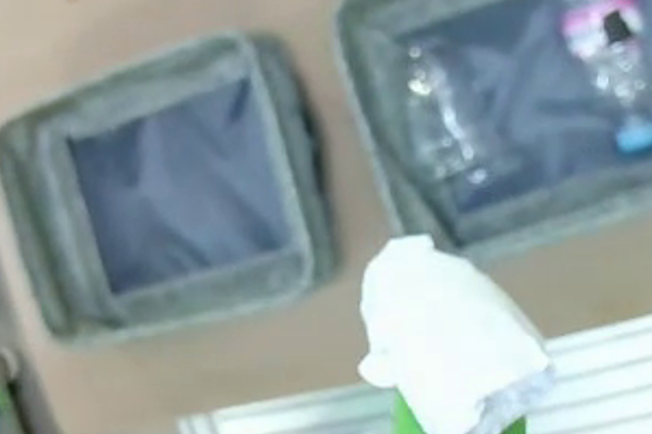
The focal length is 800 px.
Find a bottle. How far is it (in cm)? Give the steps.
Pixel: (602, 22)
Edges: (569, 48), (638, 36)
Apparent span = sqrt((638 - 569)^2 + (48 - 36)^2) = 70 px
Actual span ≈ 5.2 cm
Depth = focal length * actual span / apparent span = 800 * 5.2 / 70 = 59.4 cm
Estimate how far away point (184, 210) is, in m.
0.714
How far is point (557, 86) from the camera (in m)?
0.627
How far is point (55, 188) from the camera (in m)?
0.731
